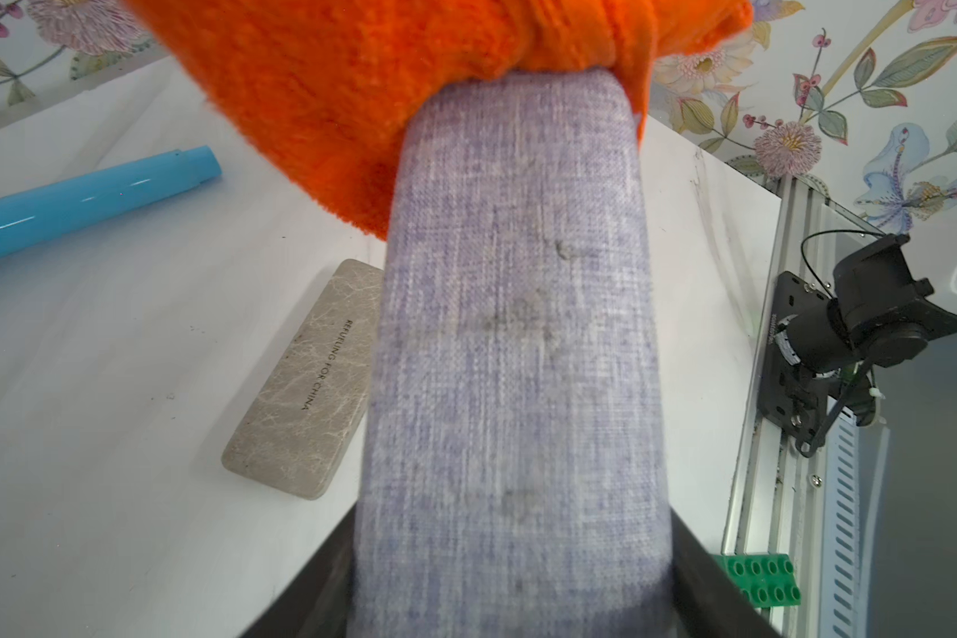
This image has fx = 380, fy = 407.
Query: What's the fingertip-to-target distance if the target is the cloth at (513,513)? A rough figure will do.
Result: 3 centimetres
